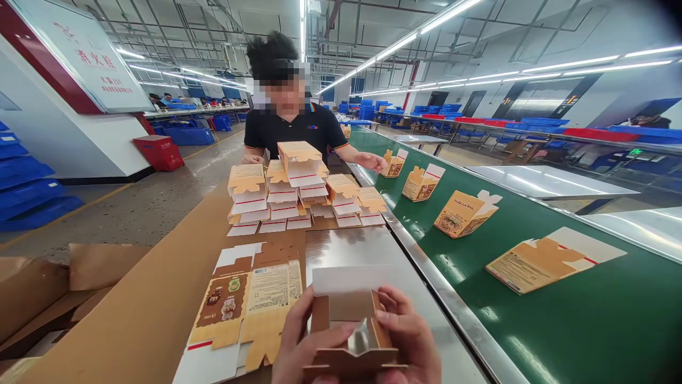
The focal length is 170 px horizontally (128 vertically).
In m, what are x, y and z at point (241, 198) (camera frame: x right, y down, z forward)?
(-0.230, 0.018, 0.398)

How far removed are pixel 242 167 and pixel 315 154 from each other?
204 millimetres

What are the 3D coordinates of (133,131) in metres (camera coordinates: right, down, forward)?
(-2.345, -0.926, 1.888)

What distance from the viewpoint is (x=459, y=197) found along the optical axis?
414mm

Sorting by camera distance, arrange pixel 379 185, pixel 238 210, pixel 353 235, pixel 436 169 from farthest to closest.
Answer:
pixel 379 185 > pixel 436 169 > pixel 353 235 > pixel 238 210

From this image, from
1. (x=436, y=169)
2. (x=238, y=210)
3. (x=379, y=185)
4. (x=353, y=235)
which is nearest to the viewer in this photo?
(x=238, y=210)

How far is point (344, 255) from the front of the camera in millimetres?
403

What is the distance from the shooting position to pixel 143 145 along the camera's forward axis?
193.4cm

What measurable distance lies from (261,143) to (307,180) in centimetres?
64.6

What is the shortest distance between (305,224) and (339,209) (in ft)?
0.388

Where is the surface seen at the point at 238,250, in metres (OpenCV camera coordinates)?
(-0.223, 0.171, 0.374)

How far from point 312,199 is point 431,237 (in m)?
0.424

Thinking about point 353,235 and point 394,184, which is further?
point 394,184

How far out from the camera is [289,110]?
69.7 cm

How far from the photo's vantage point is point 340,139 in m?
0.904

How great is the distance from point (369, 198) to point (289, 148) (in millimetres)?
306

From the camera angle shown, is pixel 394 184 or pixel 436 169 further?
pixel 394 184

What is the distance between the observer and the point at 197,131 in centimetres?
333.9

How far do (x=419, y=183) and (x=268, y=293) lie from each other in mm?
582

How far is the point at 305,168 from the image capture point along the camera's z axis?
1.341 ft

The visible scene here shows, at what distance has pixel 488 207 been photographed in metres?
0.420

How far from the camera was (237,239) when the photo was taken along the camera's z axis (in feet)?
1.393
